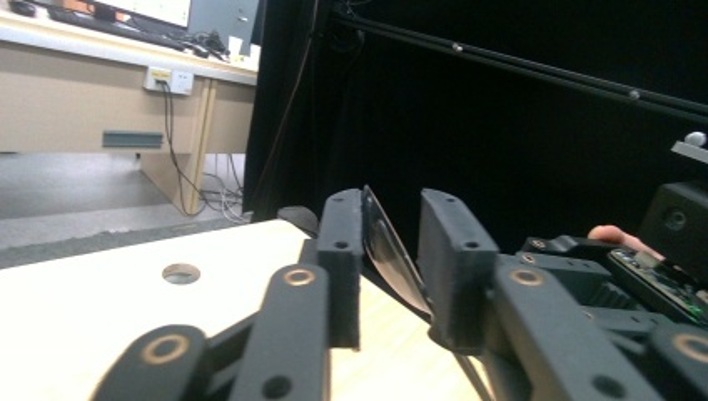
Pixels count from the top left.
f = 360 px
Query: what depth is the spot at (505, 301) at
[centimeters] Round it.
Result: 7
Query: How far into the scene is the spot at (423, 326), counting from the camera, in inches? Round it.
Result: 21
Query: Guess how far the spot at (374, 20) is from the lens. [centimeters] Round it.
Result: 139
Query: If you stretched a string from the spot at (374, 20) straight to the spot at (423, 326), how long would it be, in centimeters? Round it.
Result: 122
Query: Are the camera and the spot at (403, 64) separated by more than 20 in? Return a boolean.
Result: True
